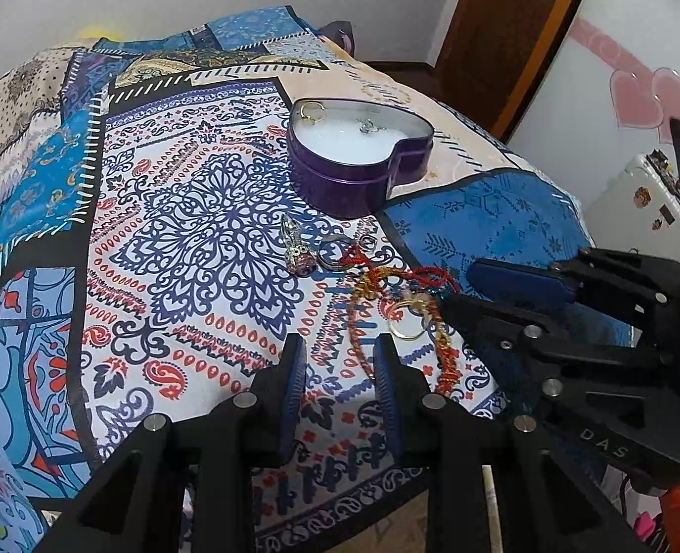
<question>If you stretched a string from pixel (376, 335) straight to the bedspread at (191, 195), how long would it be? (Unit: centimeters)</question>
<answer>~13.5cm.</answer>
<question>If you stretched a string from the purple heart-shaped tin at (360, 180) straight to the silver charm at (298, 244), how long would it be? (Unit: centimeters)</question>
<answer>~4.6cm.</answer>
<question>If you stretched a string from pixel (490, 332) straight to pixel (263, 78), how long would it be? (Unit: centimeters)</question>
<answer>~28.5cm.</answer>
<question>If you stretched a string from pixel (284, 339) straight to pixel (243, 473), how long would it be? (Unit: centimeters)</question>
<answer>~7.2cm.</answer>
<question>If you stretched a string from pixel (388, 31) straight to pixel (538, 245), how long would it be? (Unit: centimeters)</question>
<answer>~192.9cm.</answer>
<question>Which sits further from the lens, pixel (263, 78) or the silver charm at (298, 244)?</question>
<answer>Pixel (263, 78).</answer>
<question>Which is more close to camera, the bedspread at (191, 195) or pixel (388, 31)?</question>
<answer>The bedspread at (191, 195).</answer>
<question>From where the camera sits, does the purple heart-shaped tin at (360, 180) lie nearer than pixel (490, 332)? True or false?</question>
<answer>False.</answer>
